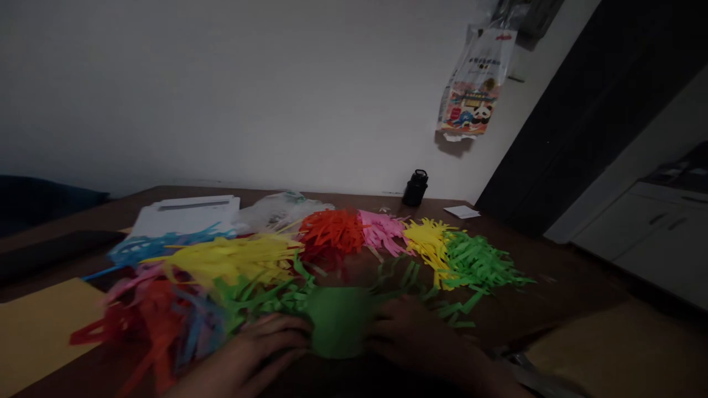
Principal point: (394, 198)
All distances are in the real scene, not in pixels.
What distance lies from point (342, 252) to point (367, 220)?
0.449ft

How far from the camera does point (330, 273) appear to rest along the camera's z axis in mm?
362

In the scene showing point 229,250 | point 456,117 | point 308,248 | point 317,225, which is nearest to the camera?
point 229,250

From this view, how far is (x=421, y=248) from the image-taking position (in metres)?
0.476

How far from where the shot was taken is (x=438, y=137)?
726mm

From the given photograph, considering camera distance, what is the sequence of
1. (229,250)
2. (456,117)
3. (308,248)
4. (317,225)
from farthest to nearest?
(456,117) → (317,225) → (308,248) → (229,250)

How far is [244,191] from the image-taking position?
0.989m

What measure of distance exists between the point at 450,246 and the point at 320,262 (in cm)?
32.9

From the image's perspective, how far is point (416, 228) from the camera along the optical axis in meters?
0.578

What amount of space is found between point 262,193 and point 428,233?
0.897 meters

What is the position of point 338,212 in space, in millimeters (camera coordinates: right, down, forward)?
(-163, 55, 506)

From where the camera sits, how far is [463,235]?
1.610ft

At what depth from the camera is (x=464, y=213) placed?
31.41 inches

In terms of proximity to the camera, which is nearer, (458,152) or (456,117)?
(456,117)

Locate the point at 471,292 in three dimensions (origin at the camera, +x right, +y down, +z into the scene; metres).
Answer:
(0.164, 0.267, 0.373)

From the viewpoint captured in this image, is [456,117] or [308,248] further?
[456,117]

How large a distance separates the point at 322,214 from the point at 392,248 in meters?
0.227

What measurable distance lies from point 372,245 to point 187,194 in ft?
8.508

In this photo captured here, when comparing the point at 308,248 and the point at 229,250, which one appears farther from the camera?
the point at 308,248

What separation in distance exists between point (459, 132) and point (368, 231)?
1.964 ft

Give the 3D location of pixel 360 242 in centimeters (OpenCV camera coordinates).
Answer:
(-8.8, 15.2, 45.5)

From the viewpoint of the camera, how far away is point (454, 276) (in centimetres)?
39.5

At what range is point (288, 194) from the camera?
50.8 centimetres
